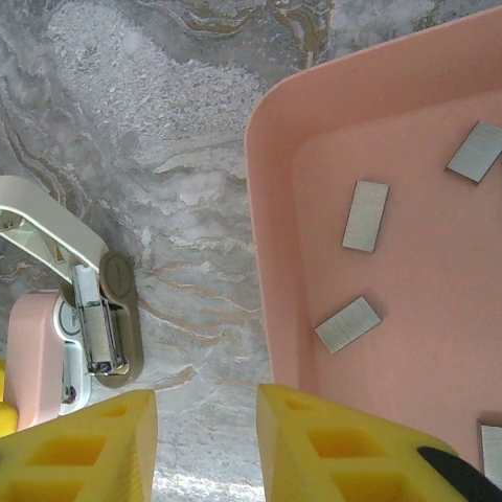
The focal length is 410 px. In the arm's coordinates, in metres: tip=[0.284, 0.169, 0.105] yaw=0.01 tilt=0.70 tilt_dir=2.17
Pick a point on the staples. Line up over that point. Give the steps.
Staples: at (365, 217)
Going straight down, the gripper lands at: (265, 373)
Error right in the picture ≈ 0.033 m
Error up in the picture ≈ 0.055 m
Picture right, in the arm's axes = (cos(yaw), sin(yaw)) = (cos(0.01), sin(0.01)) = (1.000, 0.010)
Picture up, in the arm's axes = (-sin(yaw), cos(yaw)) = (-0.010, 1.000)
Move = error right * picture right + error up * picture up = 0.033 * (1.000, 0.010) + 0.055 * (-0.010, 1.000) = (0.032, 0.055) m
Target = tip + move = (0.284, 0.169) + (0.032, 0.055) = (0.316, 0.224) m
Length of the move = sqrt(0.032^2 + 0.055^2) = 0.064 m
Lined up before moving (within 0.02 m)? 0.064 >= 0.02, so no
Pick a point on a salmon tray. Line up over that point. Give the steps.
Salmon tray: at (274, 209)
Going straight down, the gripper lands at: (265, 373)
Error right in the picture ≈ 0.003 m
Error up in the picture ≈ 0.057 m
Picture right, in the arm's axes = (cos(yaw), sin(yaw)) = (cos(0.01), sin(0.01)) = (1.000, 0.010)
Picture up, in the arm's axes = (-sin(yaw), cos(yaw)) = (-0.010, 1.000)
Move = error right * picture right + error up * picture up = 0.003 * (1.000, 0.010) + 0.057 * (-0.010, 1.000) = (0.002, 0.057) m
Target = tip + move = (0.284, 0.169) + (0.002, 0.057) = (0.286, 0.226) m
Length of the move = sqrt(0.002^2 + 0.057^2) = 0.057 m
Lined up before moving (within 0.02 m)? 0.057 >= 0.02, so no
